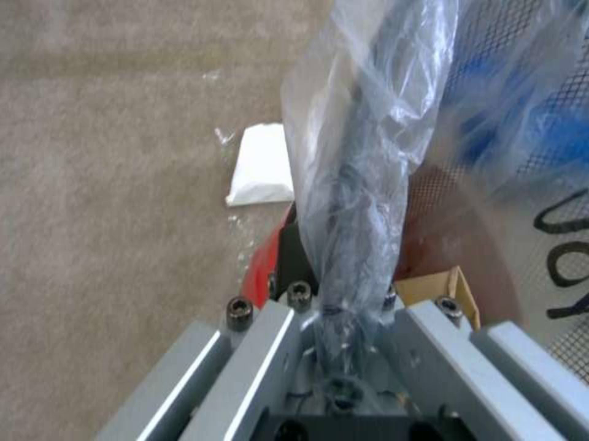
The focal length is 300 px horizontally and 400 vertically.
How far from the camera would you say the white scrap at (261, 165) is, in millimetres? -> Approx. 514 mm.
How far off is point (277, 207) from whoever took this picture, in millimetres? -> Approx. 546 mm.
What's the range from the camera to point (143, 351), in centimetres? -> Approx. 43.6 cm.
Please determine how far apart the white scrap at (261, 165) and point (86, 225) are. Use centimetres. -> Approx. 28.4 cm.
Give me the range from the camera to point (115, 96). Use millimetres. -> Approx. 541 mm.
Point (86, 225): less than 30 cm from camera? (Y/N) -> N.
